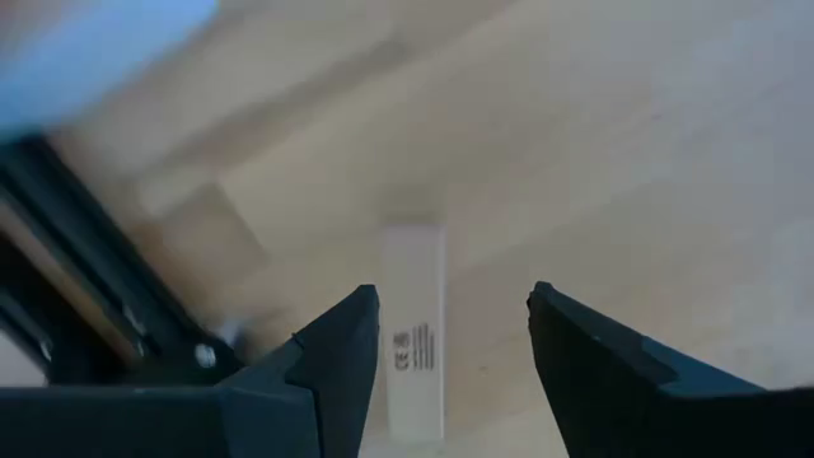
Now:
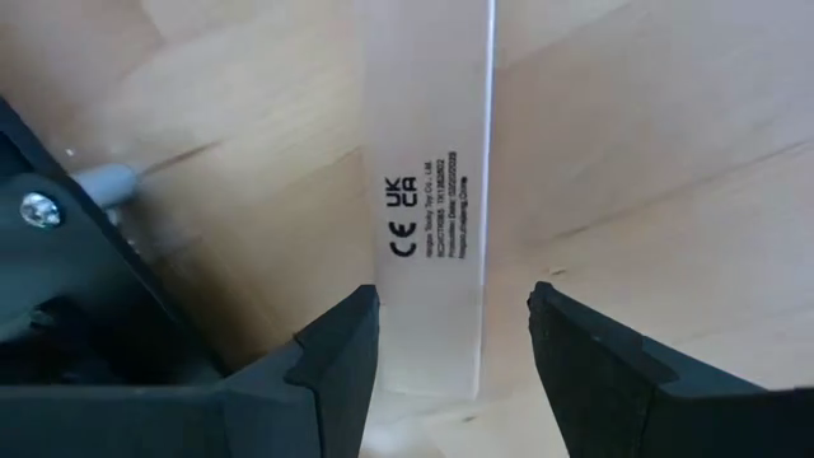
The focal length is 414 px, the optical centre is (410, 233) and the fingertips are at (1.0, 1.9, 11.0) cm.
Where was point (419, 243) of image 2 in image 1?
[409, 363]
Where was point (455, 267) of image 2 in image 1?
[428, 373]
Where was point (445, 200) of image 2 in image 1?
[422, 344]
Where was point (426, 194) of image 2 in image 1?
[413, 341]
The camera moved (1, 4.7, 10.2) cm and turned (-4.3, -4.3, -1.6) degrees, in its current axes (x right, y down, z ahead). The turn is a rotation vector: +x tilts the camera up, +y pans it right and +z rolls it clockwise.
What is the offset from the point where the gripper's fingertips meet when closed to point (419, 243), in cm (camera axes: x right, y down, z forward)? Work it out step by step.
In image 1: (409, 363)
Lens distortion: small
Corrected for the turn = (409, 363) rotated by (4.3, 4.3, 1.6) degrees = (437, 330)
Shift in y = 330 − 243 = 87 px
Pixels from centre = 330 − 233 = 97 px
Depth = (focal length × move down − pixels from centre × move ahead) / shift = (414 × 4.7 − 97 × 10.2) / 87 = (1945.8 − 989.4) / 87 = 956.4 / 87 = 11.0 cm
Right of the camera = (x − centre x) × depth / focal length = (419 − 410) × 11.0 / 414 = 0.2 cm
Down from the camera = (y − centre y) × depth / focal length = (243 − 233) × 11.0 / 414 = 0.3 cm
From the fingertips = (right, down, depth) − fingertips = (0.2, 0.3, 11.0) − (1.0, 1.9, 11.0) = (-0.8, -1.6, 0.0) cm
Between the fingers? maybe
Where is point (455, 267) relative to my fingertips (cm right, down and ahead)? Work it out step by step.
In image 1: (428, 373)
Lens distortion: small
Corrected for the turn = (428, 373) rotated by (4.3, 4.3, 1.6) degrees = (455, 341)
Shift in y = 341 − 267 = 74 px
Pixels from centre = 341 − 233 = 108 px
Depth = (focal length × move down − pixels from centre × move ahead) / shift = (414 × 4.7 − 108 × 10.2) / 74 = (1945.8 − 1101.6) / 74 = 844.2 / 74 = 11.4 cm
Right of the camera = (x − centre x) × depth / focal length = (455 − 410) × 11.4 / 414 = 1.2 cm
Down from the camera = (y − centre y) × depth / focal length = (267 − 233) × 11.4 / 414 = 0.9 cm
From the fingertips = (right, down, depth) − fingertips = (1.2, 0.9, 11.4) − (1.0, 1.9, 11.0) = (0.2, -1.0, 0.4) cm
Between the fingers? maybe
